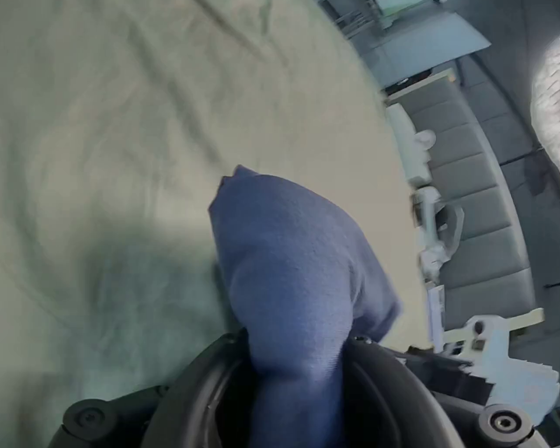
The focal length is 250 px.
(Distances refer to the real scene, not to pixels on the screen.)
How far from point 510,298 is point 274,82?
902 mm

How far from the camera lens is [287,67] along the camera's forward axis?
10.59 inches

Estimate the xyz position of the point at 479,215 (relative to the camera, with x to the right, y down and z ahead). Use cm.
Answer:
(70.3, -2.6, 69.0)

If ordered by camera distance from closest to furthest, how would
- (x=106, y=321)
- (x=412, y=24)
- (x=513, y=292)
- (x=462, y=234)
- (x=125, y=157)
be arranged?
(x=106, y=321) < (x=125, y=157) < (x=513, y=292) < (x=462, y=234) < (x=412, y=24)

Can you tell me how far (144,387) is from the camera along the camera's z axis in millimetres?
81

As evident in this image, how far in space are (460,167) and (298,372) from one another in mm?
1018

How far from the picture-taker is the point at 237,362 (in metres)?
0.078

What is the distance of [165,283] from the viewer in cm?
10.6

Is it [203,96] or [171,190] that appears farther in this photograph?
[203,96]

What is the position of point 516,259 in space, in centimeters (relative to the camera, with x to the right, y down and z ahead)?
(77.2, 12.6, 56.0)

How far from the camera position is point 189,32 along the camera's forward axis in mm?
152

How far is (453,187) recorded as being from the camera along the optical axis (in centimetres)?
78.2

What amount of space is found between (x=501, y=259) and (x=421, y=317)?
479mm

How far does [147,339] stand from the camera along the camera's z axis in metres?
0.091

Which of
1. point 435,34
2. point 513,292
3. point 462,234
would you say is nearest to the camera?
point 513,292

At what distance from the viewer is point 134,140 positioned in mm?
110

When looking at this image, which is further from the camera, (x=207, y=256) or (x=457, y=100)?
(x=457, y=100)

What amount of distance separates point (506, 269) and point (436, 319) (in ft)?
1.128

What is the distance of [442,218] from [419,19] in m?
3.649

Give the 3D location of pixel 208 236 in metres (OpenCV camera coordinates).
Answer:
(-0.039, 0.007, 0.132)

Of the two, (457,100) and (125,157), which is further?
(457,100)

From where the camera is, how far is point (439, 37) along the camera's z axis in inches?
79.26

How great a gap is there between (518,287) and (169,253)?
3.081ft
